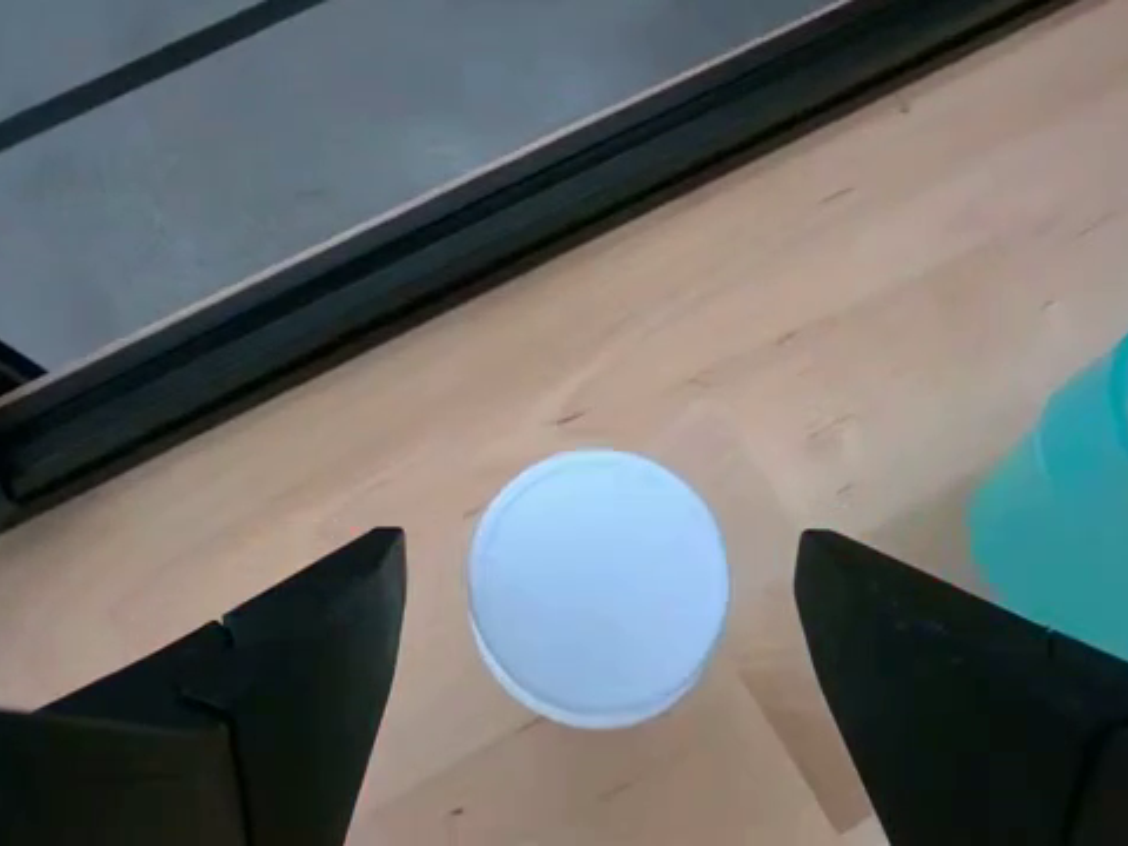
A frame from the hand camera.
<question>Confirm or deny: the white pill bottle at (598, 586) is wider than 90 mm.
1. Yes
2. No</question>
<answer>2.</answer>
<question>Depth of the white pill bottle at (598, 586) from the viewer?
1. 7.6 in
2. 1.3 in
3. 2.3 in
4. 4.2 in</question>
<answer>4.</answer>
